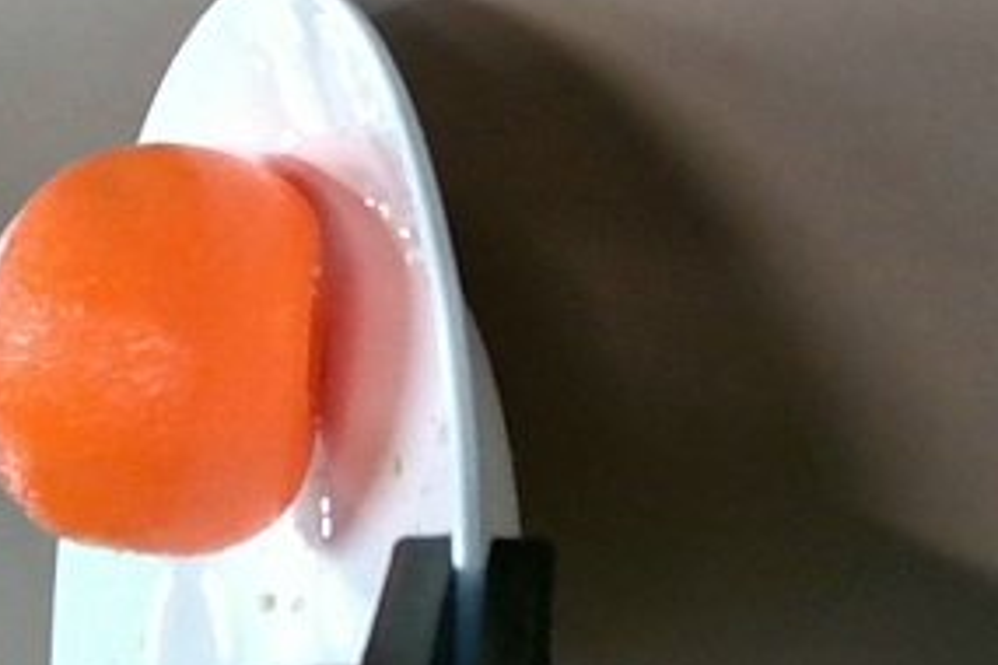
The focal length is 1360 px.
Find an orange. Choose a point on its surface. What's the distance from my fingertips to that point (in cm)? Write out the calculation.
Where the fingertips would meet: pixel (480, 624), depth ~ 16.4 cm
Orange: pixel (152, 348), depth ~ 20.9 cm
Forward = object depth - fingertip depth = 20.9 - 16.4 = 4.5 cm
Right of the fingertips ~ -5.4 cm
Down from the fingertips ~ -2.6 cm
Straight-line distance = sqrt(forward**2 + right**2 + down**2) = sqrt(4.5**2 + (-5.4)**2 + (-2.6)**2) = 7.5 cm
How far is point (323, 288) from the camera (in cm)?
22.6
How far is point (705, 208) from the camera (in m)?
0.19
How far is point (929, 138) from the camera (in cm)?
16.2
